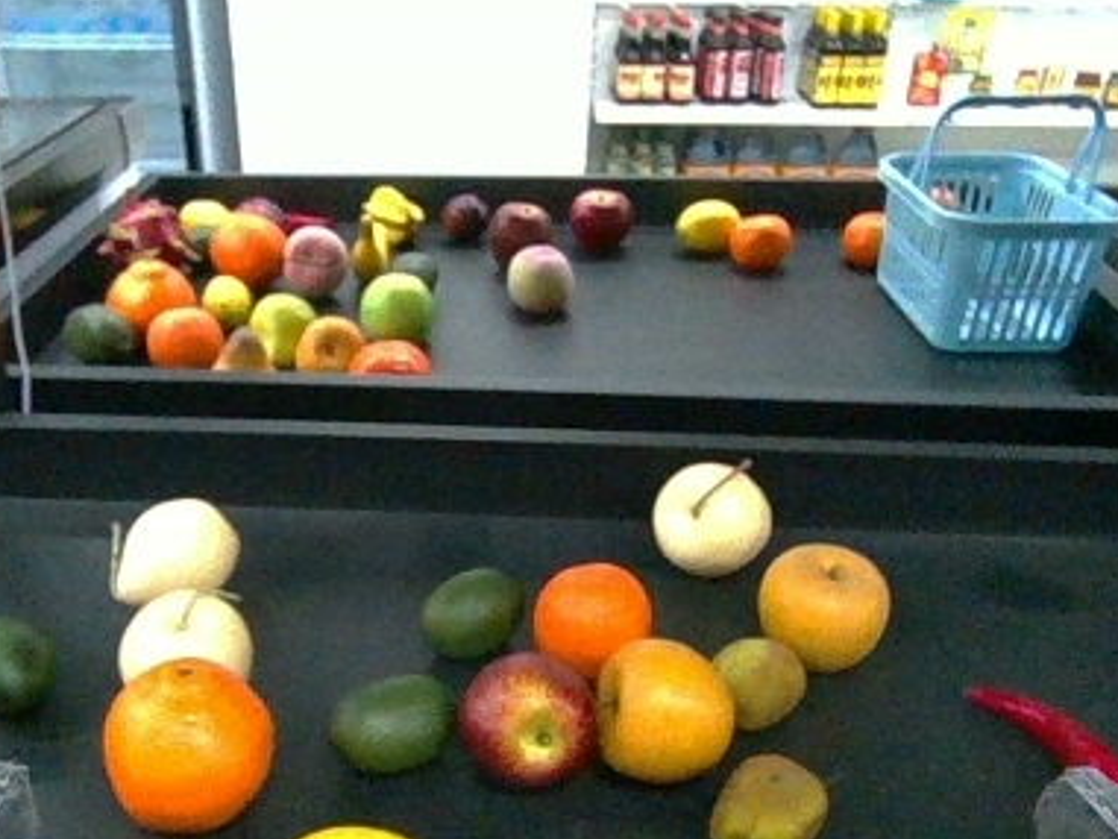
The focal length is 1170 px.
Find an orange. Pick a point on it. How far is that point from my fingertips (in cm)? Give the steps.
Where the fingertips would meet: pixel (524, 810), depth ≈ 10.0 cm
Orange: pixel (186, 726), depth ≈ 64.7 cm
Forward = object depth - fingertip depth = 64.7 - 10.0 = 54.7 cm
Right of the fingertips ≈ -14.4 cm
Down from the fingertips ≈ 7.6 cm
Straight-line distance = sqrt(forward^2 + right^2 + down^2) = sqrt(54.7^2 + (-14.4)^2 + 7.6^2) = 57.1 cm
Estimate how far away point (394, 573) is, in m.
0.927
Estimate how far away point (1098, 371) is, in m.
1.385
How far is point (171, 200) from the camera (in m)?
1.982
